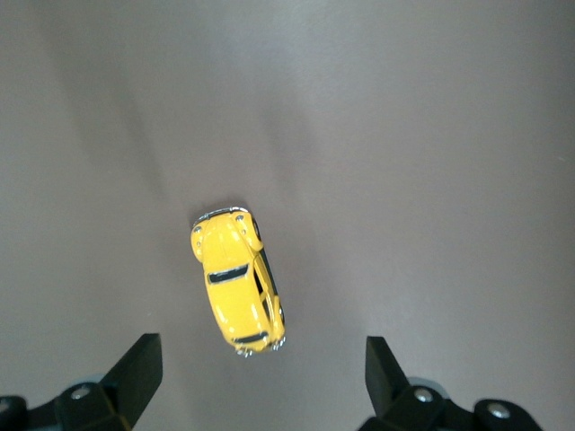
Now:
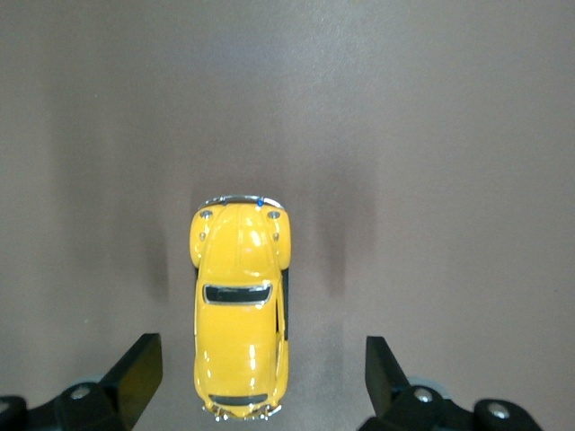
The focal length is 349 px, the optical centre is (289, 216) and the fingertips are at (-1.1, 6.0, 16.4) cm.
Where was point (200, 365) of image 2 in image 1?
[221, 322]
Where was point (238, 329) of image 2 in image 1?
[235, 296]
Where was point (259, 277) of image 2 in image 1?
[239, 261]
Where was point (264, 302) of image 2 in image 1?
[246, 275]
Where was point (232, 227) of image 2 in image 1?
[215, 233]
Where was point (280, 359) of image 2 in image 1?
[272, 308]
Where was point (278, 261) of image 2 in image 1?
[250, 246]
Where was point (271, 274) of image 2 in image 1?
[246, 256]
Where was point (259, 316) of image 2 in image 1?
[245, 285]
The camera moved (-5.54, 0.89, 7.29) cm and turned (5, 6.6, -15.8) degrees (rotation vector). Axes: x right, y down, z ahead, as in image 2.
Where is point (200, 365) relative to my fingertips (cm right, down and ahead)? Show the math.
Same point in image 1: (221, 322)
Lens distortion: small
Corrected for the turn = (221, 322) rotated by (-5, -6.6, 15.8) degrees = (143, 330)
Disparity in x = 143 - 200 = -57 px
Pixels from centre = 143 - 289 = -146 px
Depth = (focal length × move right - pixels from centre × move ahead) / disparity = (349 × (-5.54) - (-146) × 7.29) / (-57) = (-1933.46 - (-1064.34)) / (-57) = -869.12 / (-57) = 15.2 cm
Right of the camera = (x - centre x) × depth / focal length = (200 - 289) × 15.2 / 349 = -3.9 cm
Down from the camera = (y - centre y) × depth / focal length = (365 - 216) × 15.2 / 349 = 6.5 cm
From the fingertips = (right, down, depth) - fingertips = (-3.9, 6.5, 15.2) - (-1.1, 6.0, 16.4) = (-2.8, 0.5, -1.2) cm
Between the fingers? maybe
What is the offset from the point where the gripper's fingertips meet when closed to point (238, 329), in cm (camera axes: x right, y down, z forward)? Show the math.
Same point in image 1: (235, 296)
Lens distortion: small
Corrected for the turn = (235, 296) rotated by (-5, -6.6, 15.8) degrees = (166, 307)
Disparity in x = 166 - 238 = -72 px
Pixels from centre = 166 - 289 = -123 px
Depth = (focal length × move right - pixels from centre × move ahead) / disparity = (349 × (-5.54) - (-123) × 7.29) / (-72) = (-1933.46 - (-896.67)) / (-72) = -1036.79 / (-72) = 14.4 cm
Right of the camera = (x - centre x) × depth / focal length = (238 - 289) × 14.4 / 349 = -2.1 cm
Down from the camera = (y - centre y) × depth / focal length = (329 - 216) × 14.4 / 349 = 4.7 cm
From the fingertips = (right, down, depth) - fingertips = (-2.1, 4.7, 14.4) - (-1.1, 6.0, 16.4) = (-1.0, -1.3, -2.0) cm
Between the fingers? maybe
